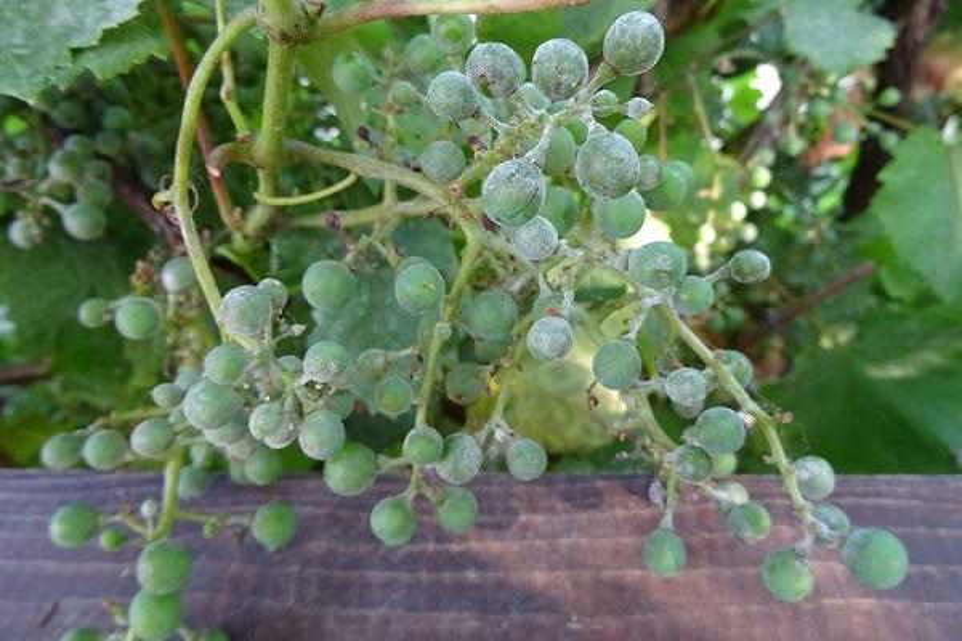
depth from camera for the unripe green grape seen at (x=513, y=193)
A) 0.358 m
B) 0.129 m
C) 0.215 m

C

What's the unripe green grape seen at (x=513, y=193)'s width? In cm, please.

0.9 cm

